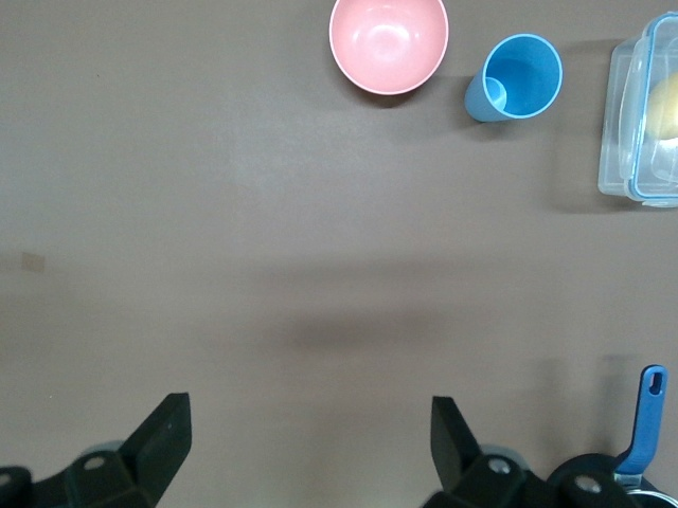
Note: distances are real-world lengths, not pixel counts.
Question: What's the straight distance from the point at (573, 127) over to the point at (333, 141)?
Answer: 31.5 cm or so.

Question: What's the straight distance from the point at (301, 357) over to the point at (160, 256)?
Answer: 23.4 cm or so.

Question: What's the straight distance from the point at (446, 118) over to the point at (608, 369)?
Answer: 42.6 cm or so.

Question: i need the depth for the point at (573, 127)
Answer: I'd estimate 53.1 cm.

Question: What distance separates the point at (333, 141) from the camera?
Answer: About 52.8 cm.

Question: What is the distance between the camera and the point at (608, 369)?
Answer: About 58.3 cm from the camera.

